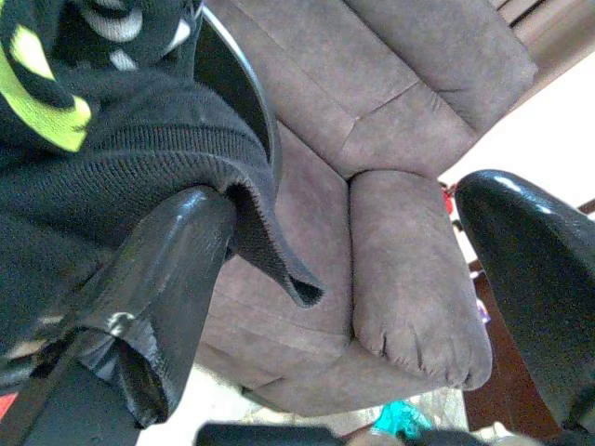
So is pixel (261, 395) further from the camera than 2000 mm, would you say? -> no
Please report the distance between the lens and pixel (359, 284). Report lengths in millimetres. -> 732 mm
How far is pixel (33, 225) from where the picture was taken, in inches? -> 4.0 in
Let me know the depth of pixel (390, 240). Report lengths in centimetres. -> 79.2 cm
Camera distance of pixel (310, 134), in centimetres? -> 92.3 cm
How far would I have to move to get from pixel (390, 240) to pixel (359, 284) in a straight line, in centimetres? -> 12.9 cm
